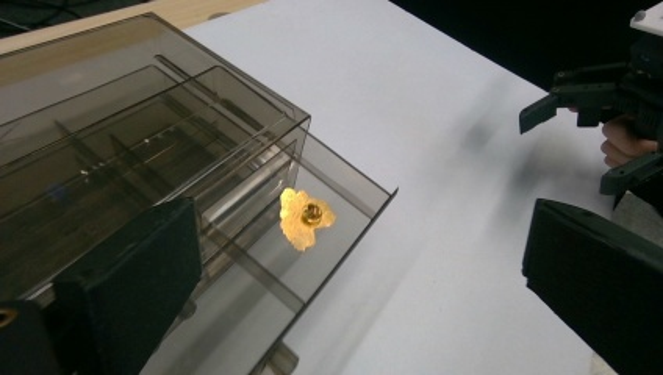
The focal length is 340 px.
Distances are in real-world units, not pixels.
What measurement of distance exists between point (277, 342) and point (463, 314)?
182 mm

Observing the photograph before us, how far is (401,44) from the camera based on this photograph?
0.482 m

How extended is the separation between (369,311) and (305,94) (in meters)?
0.235

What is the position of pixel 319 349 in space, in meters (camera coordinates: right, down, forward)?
(-0.007, 0.106, 0.219)

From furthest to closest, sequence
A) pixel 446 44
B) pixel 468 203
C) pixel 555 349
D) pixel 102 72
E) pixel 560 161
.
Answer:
pixel 446 44
pixel 560 161
pixel 468 203
pixel 555 349
pixel 102 72

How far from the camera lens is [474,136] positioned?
394 mm

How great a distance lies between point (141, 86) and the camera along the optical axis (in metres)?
0.240

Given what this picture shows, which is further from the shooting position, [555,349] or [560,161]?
[560,161]

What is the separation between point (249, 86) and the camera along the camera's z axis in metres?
0.198

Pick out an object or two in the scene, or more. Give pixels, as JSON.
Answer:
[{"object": "smoky see-through drawer box", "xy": [118, 133]}]

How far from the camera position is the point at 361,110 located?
1.230ft

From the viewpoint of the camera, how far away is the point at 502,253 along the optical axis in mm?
301

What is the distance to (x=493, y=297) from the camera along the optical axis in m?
0.272

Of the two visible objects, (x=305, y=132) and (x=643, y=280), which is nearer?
(x=643, y=280)

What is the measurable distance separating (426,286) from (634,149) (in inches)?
9.43

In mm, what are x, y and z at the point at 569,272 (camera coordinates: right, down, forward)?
(53, 19, 74)

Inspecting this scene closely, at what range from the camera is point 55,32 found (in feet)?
1.147

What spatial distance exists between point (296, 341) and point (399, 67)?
0.360 meters
